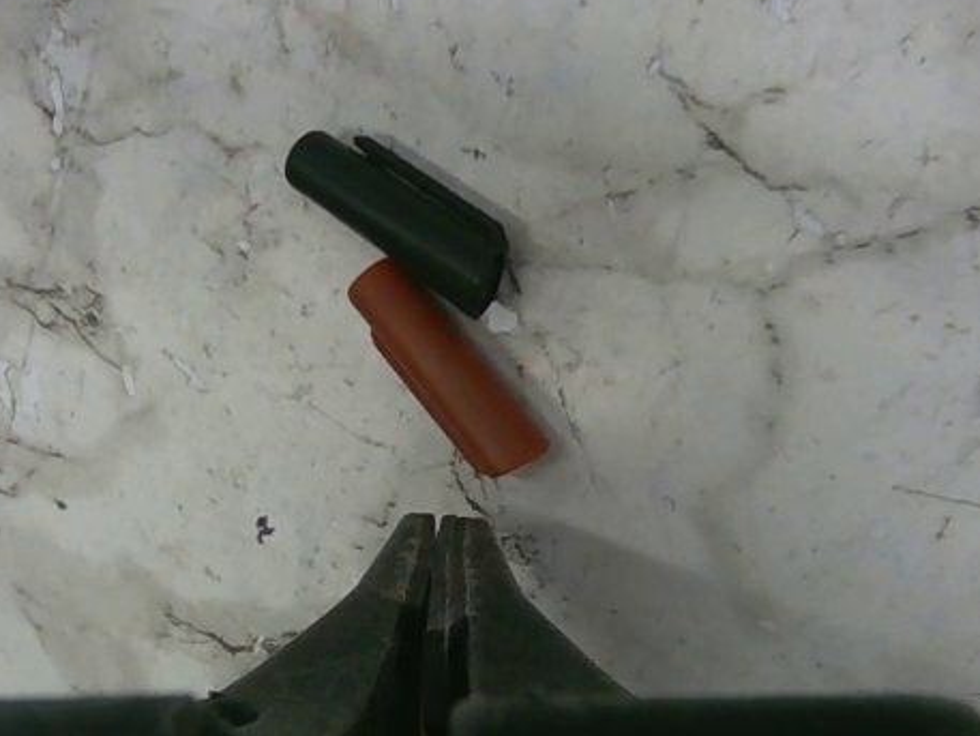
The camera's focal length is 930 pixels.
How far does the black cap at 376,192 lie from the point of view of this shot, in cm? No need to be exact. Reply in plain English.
The range from the camera to the black cap at 376,192 is 15cm.
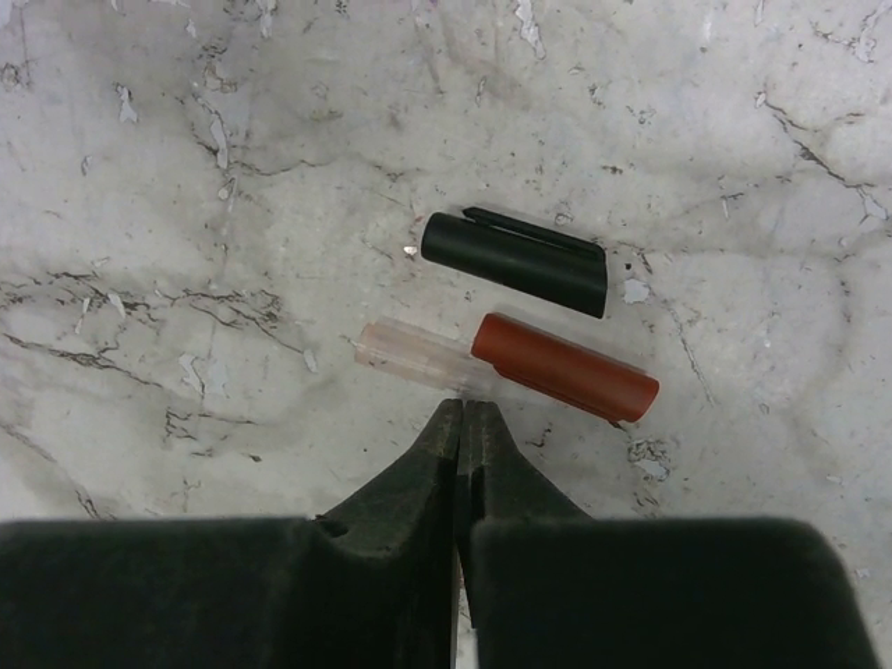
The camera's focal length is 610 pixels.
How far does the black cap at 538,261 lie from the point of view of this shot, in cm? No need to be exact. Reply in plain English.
The range from the camera to the black cap at 538,261 is 13cm.
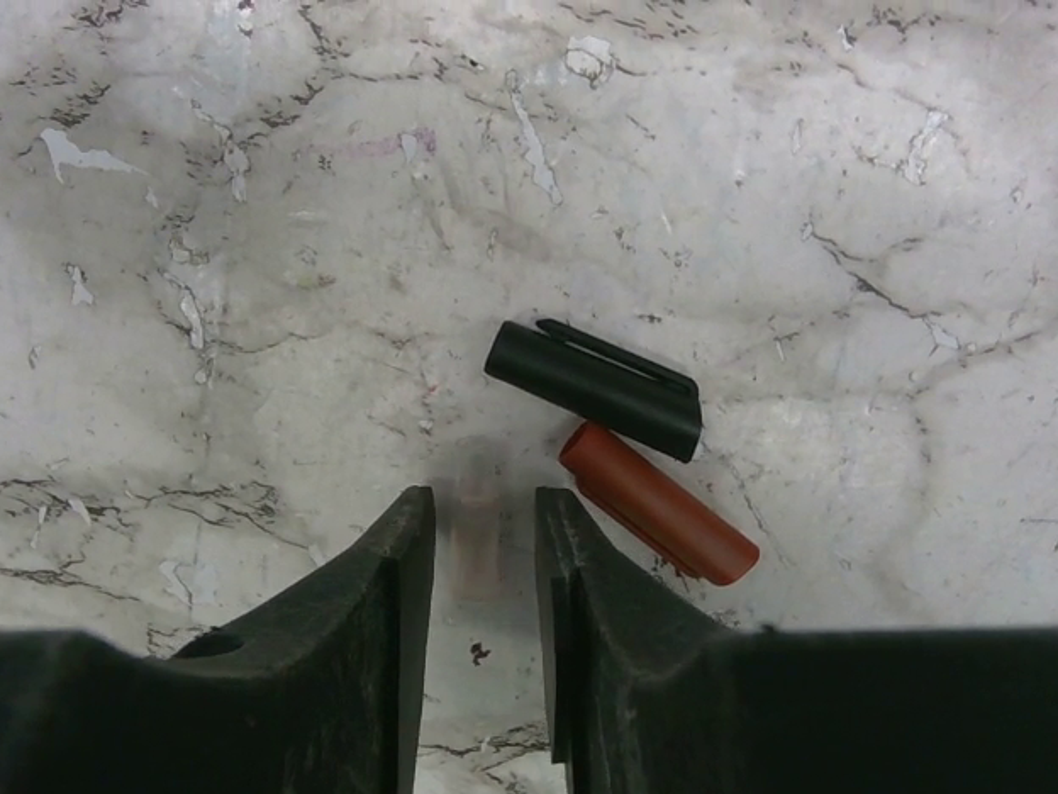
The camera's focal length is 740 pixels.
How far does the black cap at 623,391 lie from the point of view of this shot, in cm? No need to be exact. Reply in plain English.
The range from the camera to the black cap at 623,391 is 14cm.
